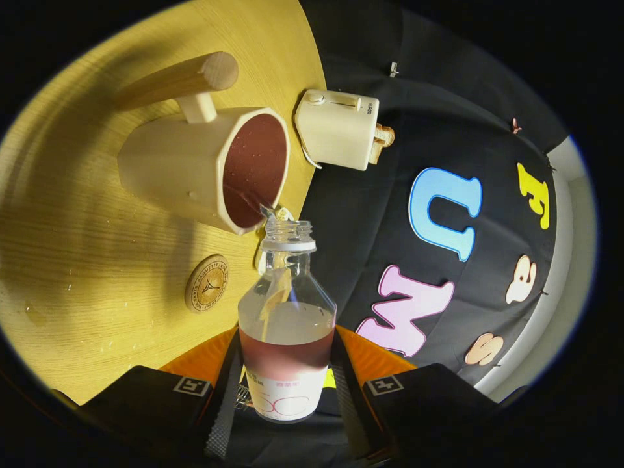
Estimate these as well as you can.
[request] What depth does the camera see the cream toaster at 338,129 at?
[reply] Around 358 mm.
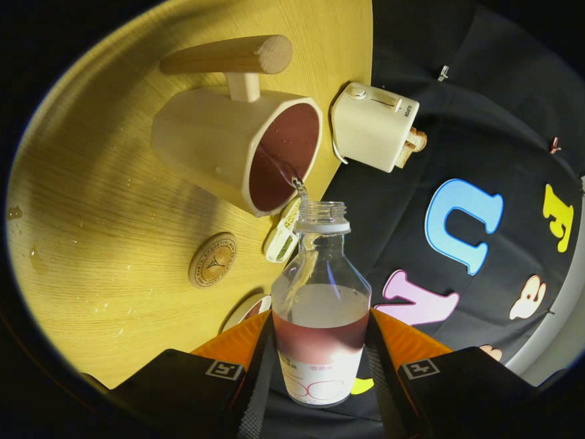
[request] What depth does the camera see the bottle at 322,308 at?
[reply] Around 99 mm.
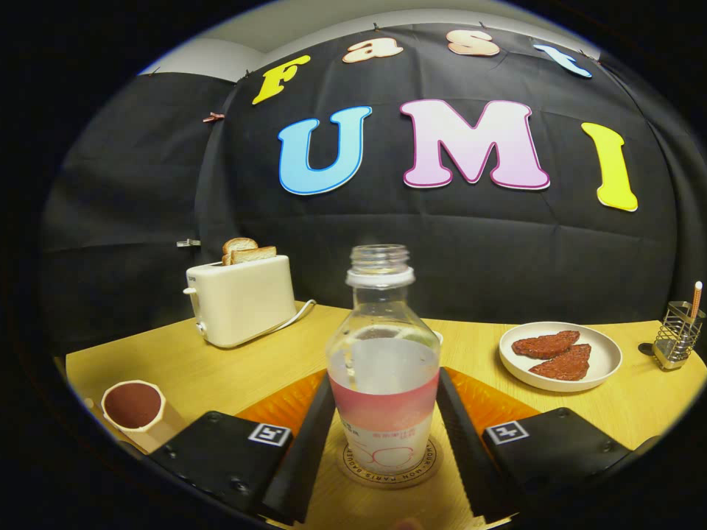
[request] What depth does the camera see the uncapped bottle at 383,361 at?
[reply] Around 97 mm.
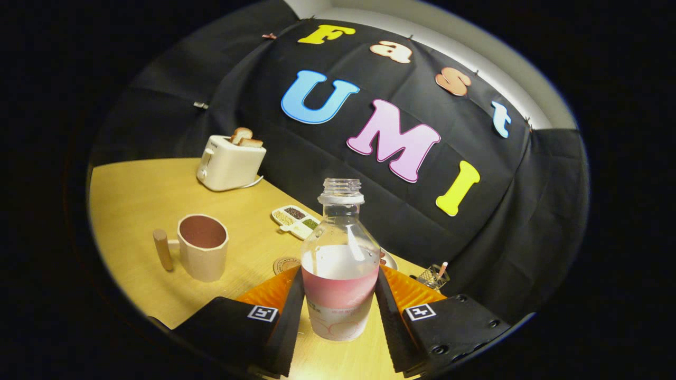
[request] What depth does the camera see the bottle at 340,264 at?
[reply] Around 99 mm.
